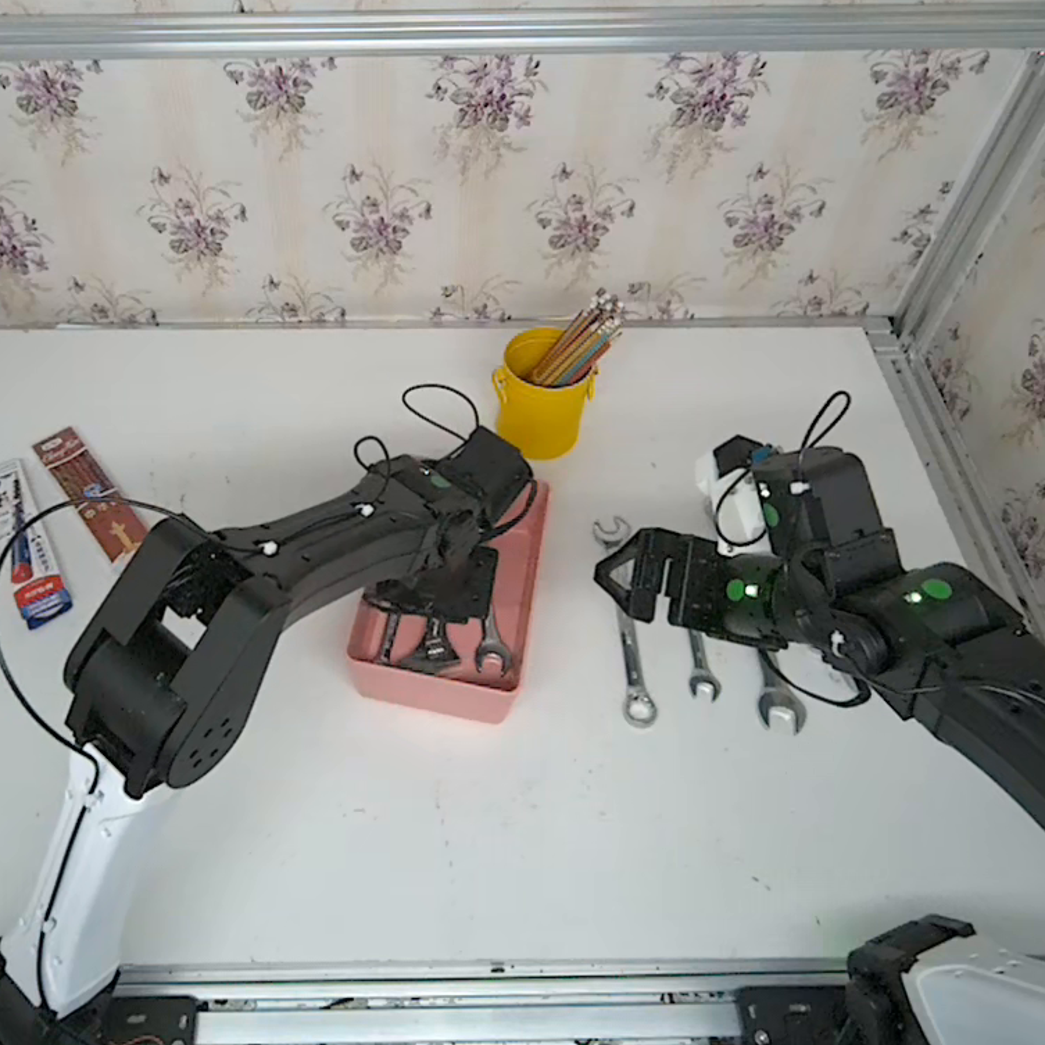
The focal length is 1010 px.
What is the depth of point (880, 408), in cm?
117.1
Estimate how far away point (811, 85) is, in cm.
104.8
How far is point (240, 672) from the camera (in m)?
0.539
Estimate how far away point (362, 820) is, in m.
0.863
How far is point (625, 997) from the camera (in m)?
0.787
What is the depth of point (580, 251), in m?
1.211
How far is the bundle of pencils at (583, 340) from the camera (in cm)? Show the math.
Actual size ≈ 11.3 cm
Edges: (553, 387), (613, 293)
Size in pixels = √((613 − 553)² + (387 − 293)²) = 112 px
Distance from the camera = focal length × actual size / size in pixels = 1010 × 11.3 / 112 = 101.9 cm
